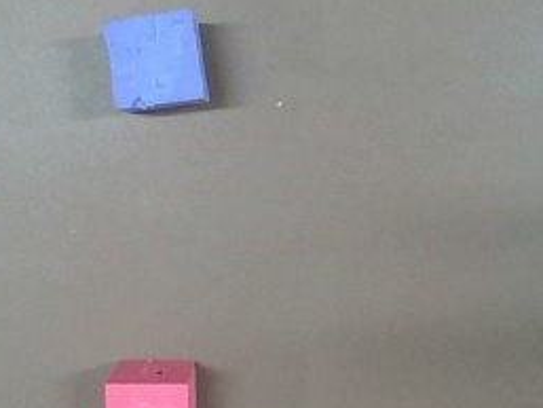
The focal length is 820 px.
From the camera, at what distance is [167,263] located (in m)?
0.622

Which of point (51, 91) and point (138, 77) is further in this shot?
point (51, 91)

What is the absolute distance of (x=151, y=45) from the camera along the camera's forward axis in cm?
55.2

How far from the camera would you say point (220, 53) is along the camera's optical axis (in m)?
0.610

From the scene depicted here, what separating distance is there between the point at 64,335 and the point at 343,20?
317mm

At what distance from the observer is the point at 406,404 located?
2.084 ft

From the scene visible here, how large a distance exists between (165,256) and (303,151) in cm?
13.1

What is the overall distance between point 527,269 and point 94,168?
0.337 metres

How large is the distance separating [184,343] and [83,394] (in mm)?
90

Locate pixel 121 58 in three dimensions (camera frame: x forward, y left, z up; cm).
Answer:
(55.2, 10.0, 9.6)

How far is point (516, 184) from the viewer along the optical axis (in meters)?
0.622

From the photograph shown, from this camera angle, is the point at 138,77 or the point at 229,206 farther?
the point at 229,206

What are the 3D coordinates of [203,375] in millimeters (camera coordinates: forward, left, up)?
(630, 53, -134)

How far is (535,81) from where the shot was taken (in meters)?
0.616

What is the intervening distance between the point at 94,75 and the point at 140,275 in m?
0.153

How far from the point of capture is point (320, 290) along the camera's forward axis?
2.056 feet

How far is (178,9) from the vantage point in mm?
610

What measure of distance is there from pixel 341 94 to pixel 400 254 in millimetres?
128

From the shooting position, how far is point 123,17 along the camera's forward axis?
607 millimetres

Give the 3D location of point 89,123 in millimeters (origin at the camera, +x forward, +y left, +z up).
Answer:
(613, 135, 59)
